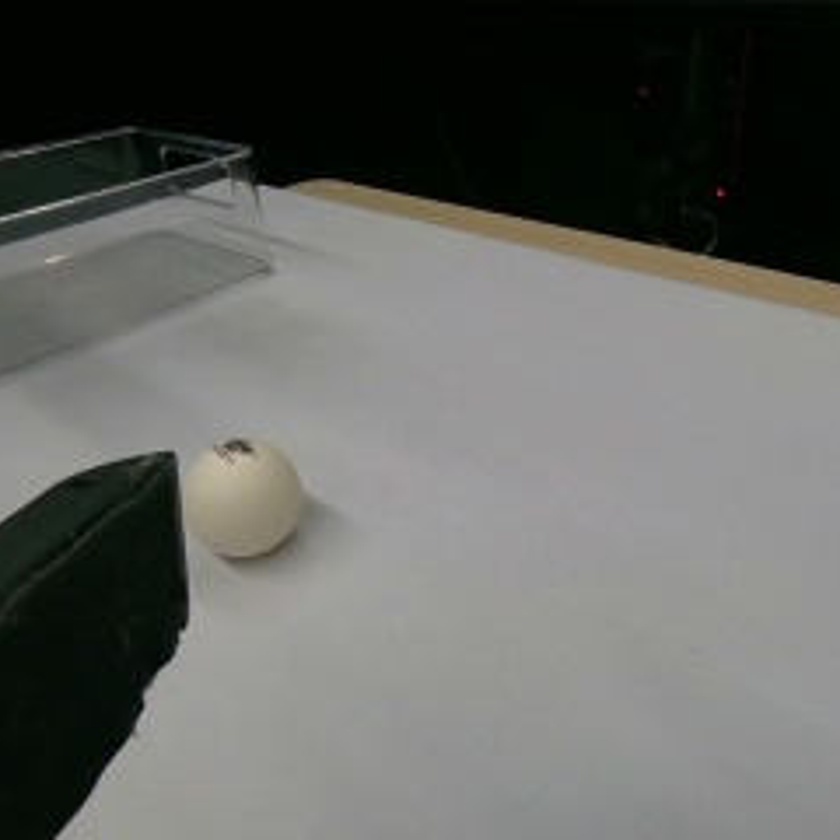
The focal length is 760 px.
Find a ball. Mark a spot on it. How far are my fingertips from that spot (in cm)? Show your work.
Where the fingertips would meet: at (538, 463), depth ≈ 11.2 cm
Ball: at (246, 502), depth ≈ 24.4 cm
Ahead = object depth - fingertip depth = 24.4 - 11.2 = 13.2 cm
Right of the fingertips ≈ -8.3 cm
Down from the fingertips ≈ 2.0 cm
Straight-line distance = sqrt(ahead^2 + right^2 + down^2) = sqrt(13.2^2 + (-8.3)^2 + 2.0^2) = 15.7 cm
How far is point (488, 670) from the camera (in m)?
0.222
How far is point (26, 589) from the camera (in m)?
0.061
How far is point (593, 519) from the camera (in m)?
0.277
